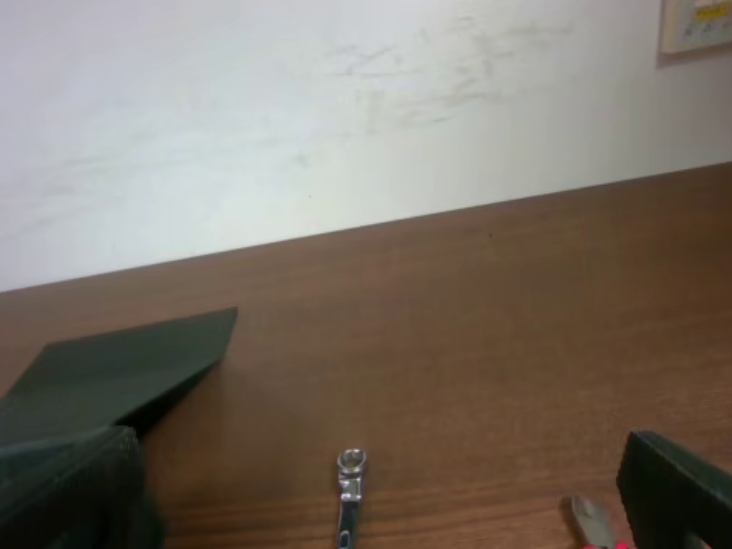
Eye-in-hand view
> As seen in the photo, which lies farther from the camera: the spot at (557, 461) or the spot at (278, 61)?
the spot at (278, 61)
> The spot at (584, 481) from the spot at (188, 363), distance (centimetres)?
32.9 cm
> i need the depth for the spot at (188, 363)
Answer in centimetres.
44.1 cm
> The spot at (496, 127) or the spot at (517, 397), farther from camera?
the spot at (496, 127)
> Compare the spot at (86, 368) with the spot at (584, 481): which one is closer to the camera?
the spot at (584, 481)
